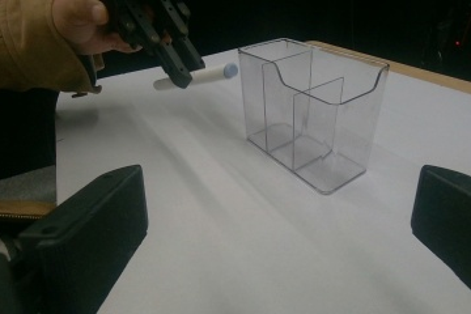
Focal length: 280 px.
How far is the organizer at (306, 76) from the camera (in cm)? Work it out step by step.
Real size: about 12.7 cm
Opposite edges: (244, 102), (373, 131)
Size in the image = sqrt((373 - 244)^2 + (131 - 102)^2) = 132 px
Depth = focal length * real size / size in the image = 280 * 12.7 / 132 = 26.9 cm
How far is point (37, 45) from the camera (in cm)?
31.6
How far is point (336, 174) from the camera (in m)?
0.242
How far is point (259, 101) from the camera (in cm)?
27.3
